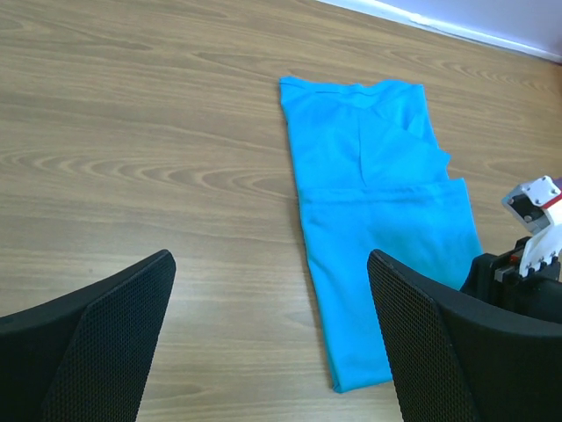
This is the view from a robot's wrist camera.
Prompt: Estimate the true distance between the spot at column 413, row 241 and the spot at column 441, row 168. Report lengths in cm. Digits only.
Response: 12.1

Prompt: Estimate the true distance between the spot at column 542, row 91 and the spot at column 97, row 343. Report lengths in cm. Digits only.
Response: 73.9

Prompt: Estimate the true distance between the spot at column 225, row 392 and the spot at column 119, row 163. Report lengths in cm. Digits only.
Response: 25.4

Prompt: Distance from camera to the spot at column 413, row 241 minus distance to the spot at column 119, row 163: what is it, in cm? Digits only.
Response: 5.8

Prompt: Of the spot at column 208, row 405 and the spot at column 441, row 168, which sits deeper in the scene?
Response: spot at column 441, row 168

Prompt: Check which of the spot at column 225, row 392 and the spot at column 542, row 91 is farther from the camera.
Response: spot at column 542, row 91

